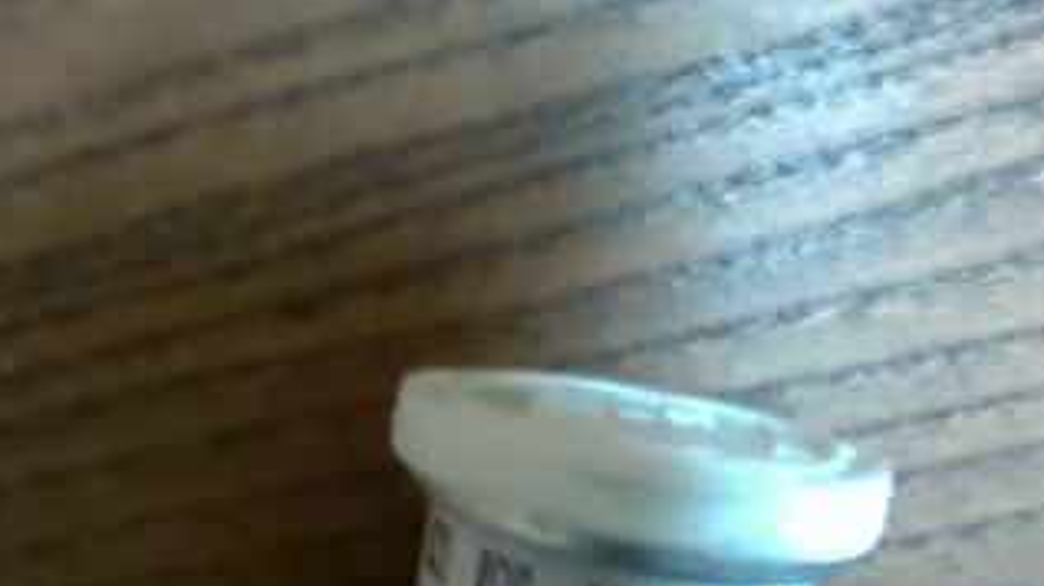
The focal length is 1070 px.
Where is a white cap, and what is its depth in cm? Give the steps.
Location: (627, 462)
Edge pixels: (397, 419), (882, 513)
Size in the image = sqrt((882 - 397)^2 + (513 - 419)^2) = 494 px
Real size: about 3.2 cm
Depth = focal length * real size / size in the image = 1070 * 3.2 / 494 = 6.9 cm
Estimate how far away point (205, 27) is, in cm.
9.1
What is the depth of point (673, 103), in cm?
9.1
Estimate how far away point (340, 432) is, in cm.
9.5
